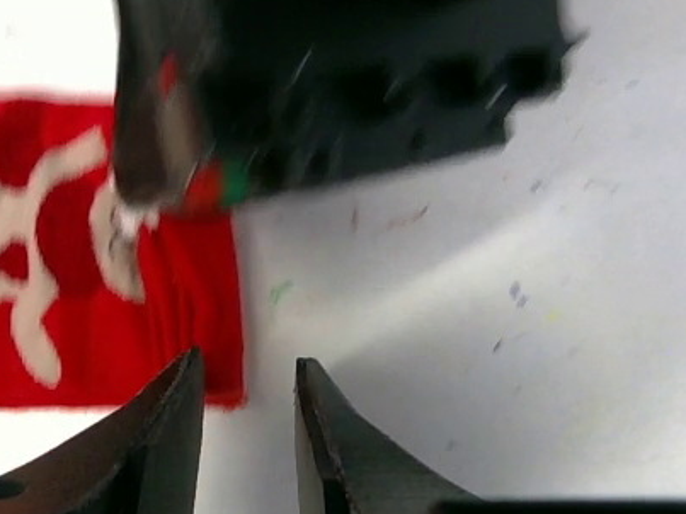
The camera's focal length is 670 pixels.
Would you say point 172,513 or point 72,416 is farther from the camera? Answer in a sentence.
Point 72,416 is the farther one.
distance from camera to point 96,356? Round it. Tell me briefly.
Looks like 0.17 metres.
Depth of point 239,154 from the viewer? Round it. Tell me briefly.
Roughly 0.08 metres from the viewpoint.
